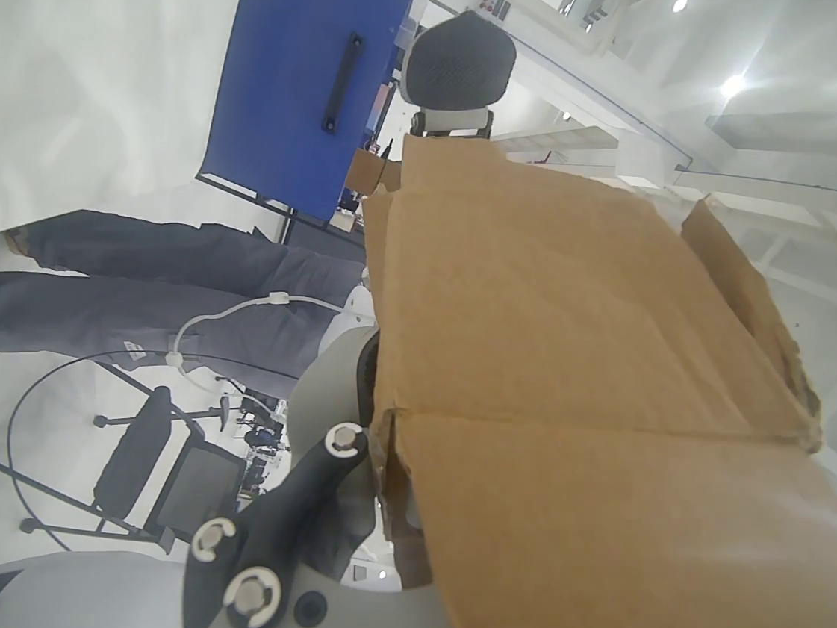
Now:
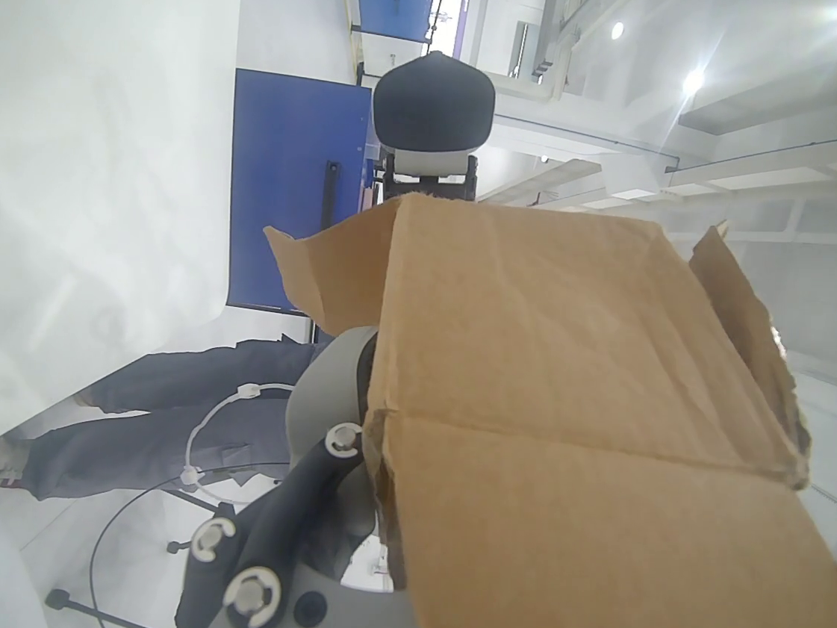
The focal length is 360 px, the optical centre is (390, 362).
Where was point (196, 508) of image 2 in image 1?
[129, 386]
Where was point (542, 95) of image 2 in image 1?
[586, 45]
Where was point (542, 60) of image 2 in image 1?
[598, 7]
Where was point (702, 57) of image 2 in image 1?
[748, 63]
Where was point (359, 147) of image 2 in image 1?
[392, 28]
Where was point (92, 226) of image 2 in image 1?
[61, 25]
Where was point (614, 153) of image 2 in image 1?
[635, 133]
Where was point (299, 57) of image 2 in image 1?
out of view
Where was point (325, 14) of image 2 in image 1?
out of view
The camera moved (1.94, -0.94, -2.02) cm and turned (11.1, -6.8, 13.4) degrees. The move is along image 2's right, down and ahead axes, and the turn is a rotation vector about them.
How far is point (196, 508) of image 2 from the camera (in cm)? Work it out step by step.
Match in image 1: (129, 386)
Lens distortion: too large to triangulate
Depth by eye: about 196.4 cm
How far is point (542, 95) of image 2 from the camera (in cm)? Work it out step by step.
Match in image 1: (586, 45)
Lens distortion: too large to triangulate
Depth by eye: about 483.7 cm
